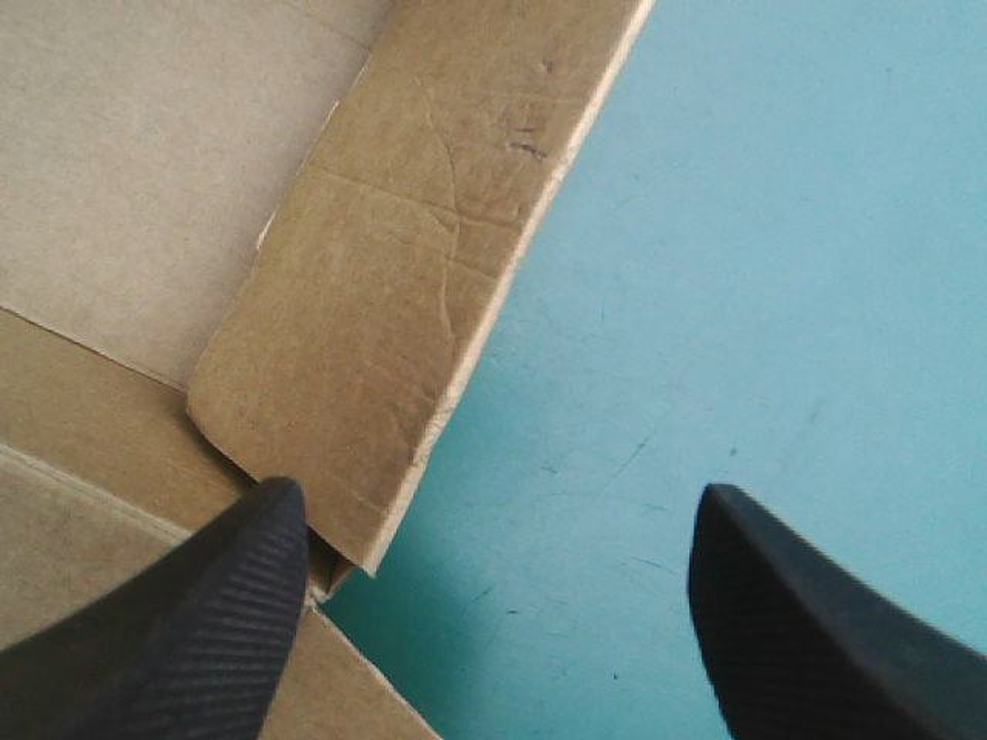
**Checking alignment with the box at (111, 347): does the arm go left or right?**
left

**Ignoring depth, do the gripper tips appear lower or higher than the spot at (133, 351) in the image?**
lower

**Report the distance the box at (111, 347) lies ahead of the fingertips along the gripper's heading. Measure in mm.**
153 mm

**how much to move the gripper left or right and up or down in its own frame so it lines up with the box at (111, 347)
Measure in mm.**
138 mm left, then 29 mm down

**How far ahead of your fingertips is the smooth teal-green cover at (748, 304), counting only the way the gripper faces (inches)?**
7 in

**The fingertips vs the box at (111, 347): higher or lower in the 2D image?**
lower

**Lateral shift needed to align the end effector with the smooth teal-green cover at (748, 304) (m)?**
0.10 m right

